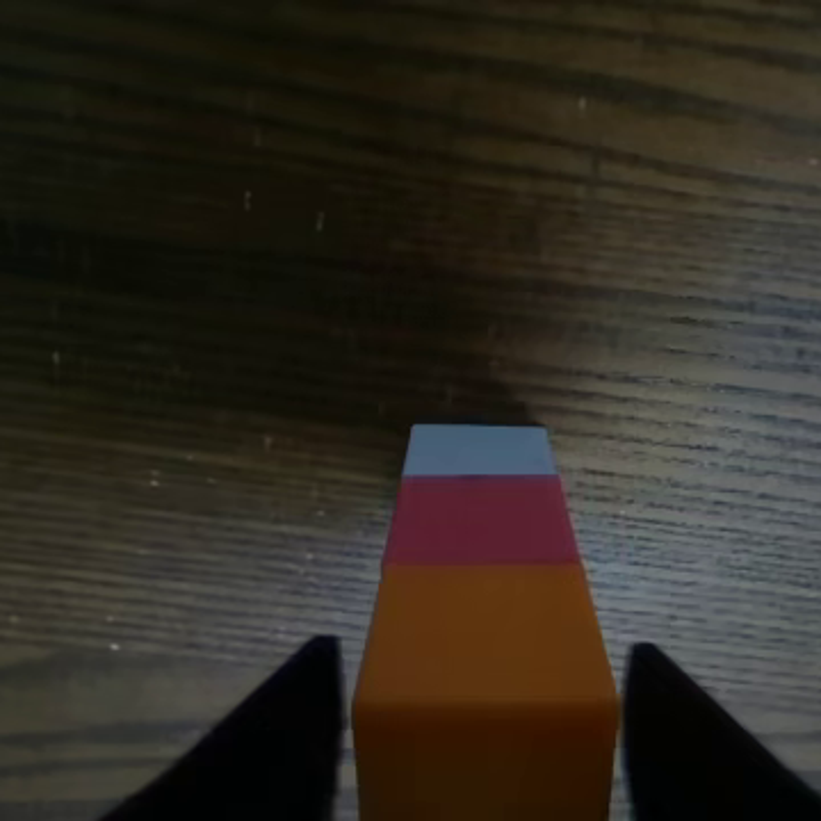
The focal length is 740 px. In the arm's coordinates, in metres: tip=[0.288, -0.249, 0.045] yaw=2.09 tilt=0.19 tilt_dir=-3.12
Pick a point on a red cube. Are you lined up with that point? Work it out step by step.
Red cube: at (482, 523)
Where the gripper would land: (466, 507)
Offset right in the image ≈ 0.002 m
Offset up in the image ≈ 0.017 m (measured parallel to the ground, though from here the point appears below the landing spot)
Image right, in the arm's axes = (cos(yaw), sin(yaw)) = (cos(2.09), sin(2.09)) = (-0.496, 0.868)
Image up, in the arm's axes = (-sin(yaw), cos(yaw)) = (-0.868, -0.496)
Move = offset right × image right + offset up × image up = 0.002 × (-0.496, 0.868) + 0.017 × (-0.868, -0.496) = (-0.016, -0.007) m
New position = tip + move = (0.288, -0.249) + (-0.016, -0.007) = (0.272, -0.256) m
Length of the move = √((-0.016)² + (-0.007)²) = 0.017 m
Lined up (within 0.02 m)? 0.017 < 0.02, so yes
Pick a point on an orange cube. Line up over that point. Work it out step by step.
Orange cube: at (484, 664)
Where the gripper would land: (466, 507)
Offset right in the image ≈ 0.001 m
Offset up in the image ≈ 0.016 m (measured parallel to the ground, though from here the point appears below the landing spot)
Image right, in the arm's axes = (cos(yaw), sin(yaw)) = (cos(2.09), sin(2.09)) = (-0.496, 0.868)
Image up, in the arm's axes = (-sin(yaw), cos(yaw)) = (-0.868, -0.496)
Move = offset right × image right + offset up × image up = 0.001 × (-0.496, 0.868) + 0.016 × (-0.868, -0.496) = (-0.014, -0.007) m
New position = tip + move = (0.288, -0.249) + (-0.014, -0.007) = (0.274, -0.256) m
Length of the move = √((-0.014)² + (-0.007)²) = 0.016 m
Lined up already (within 0.02 m)? 0.016 < 0.02, so yes
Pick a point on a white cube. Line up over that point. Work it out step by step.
White cube: at (482, 448)
Where the gripper would land: (466, 507)
Offset right in the image ≈ 0.003 m
Offset up in the image ≈ 0.018 m
Image right, in the arm's axes = (cos(yaw), sin(yaw)) = (cos(2.09), sin(2.09)) = (-0.496, 0.868)
Image up, in the arm's axes = (-sin(yaw), cos(yaw)) = (-0.868, -0.496)
Move = offset right × image right + offset up × image up = 0.003 × (-0.496, 0.868) + 0.018 × (-0.868, -0.496) = (-0.017, -0.006) m
New position = tip + move = (0.288, -0.249) + (-0.017, -0.006) = (0.271, -0.255) m
Length of the move = √((-0.017)² + (-0.006)²) = 0.018 m
Lined up already (within 0.02 m)? 0.018 < 0.02, so yes
